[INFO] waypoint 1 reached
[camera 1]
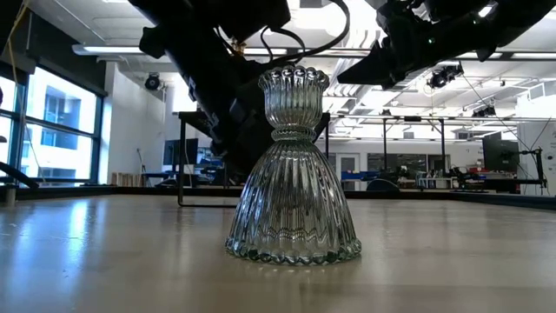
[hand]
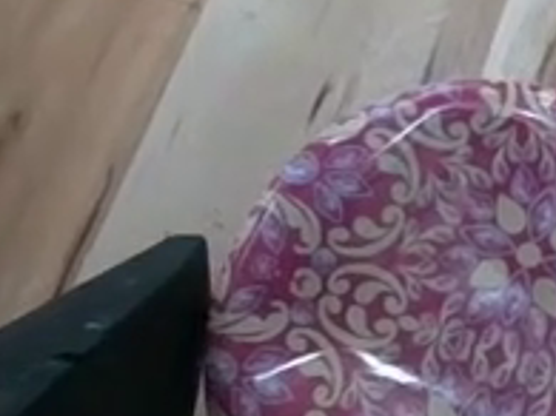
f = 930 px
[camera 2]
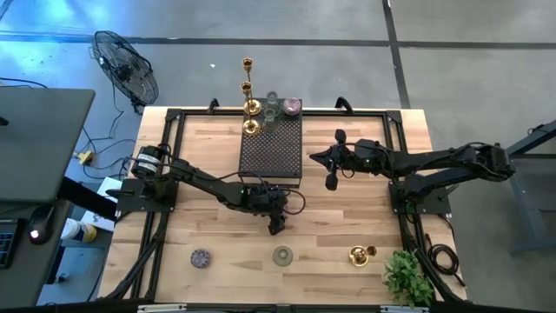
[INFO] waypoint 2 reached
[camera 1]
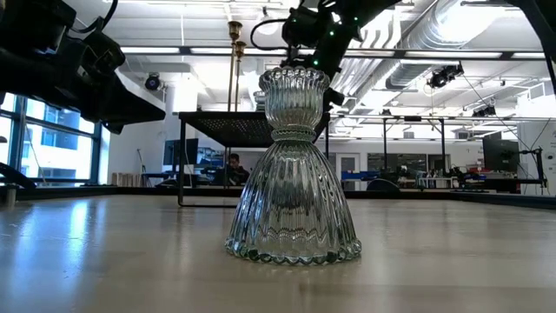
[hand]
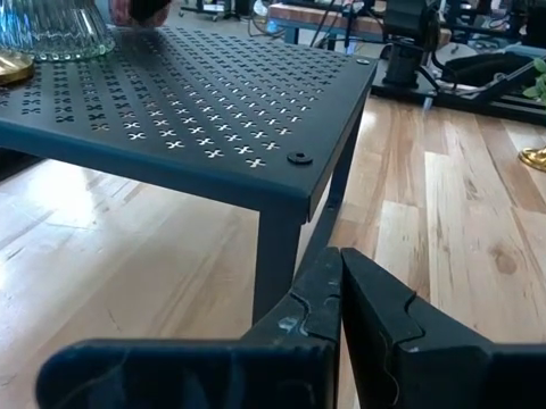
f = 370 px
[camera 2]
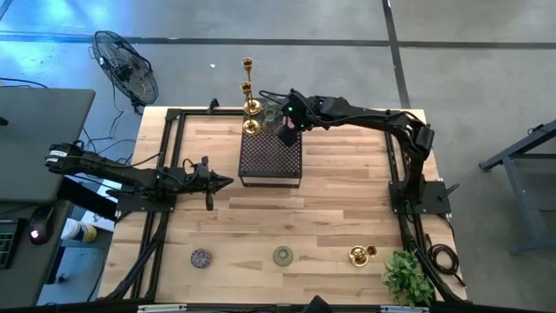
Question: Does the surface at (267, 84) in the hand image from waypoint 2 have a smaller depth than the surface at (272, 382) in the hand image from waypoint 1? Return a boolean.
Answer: false

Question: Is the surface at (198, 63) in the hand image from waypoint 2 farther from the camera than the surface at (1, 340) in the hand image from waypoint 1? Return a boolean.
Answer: true

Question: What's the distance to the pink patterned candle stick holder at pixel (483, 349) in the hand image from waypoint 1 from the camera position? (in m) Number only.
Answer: 0.091

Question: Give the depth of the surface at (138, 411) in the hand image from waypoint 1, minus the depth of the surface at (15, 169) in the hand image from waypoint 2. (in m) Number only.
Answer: -0.288

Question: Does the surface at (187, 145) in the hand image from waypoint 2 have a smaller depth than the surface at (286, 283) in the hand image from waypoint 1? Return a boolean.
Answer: false

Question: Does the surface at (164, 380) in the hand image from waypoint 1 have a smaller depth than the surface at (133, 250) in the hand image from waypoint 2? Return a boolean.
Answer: true

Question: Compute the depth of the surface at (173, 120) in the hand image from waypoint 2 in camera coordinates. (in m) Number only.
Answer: 0.160

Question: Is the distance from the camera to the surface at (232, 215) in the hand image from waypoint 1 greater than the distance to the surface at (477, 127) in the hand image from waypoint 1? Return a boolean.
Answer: true

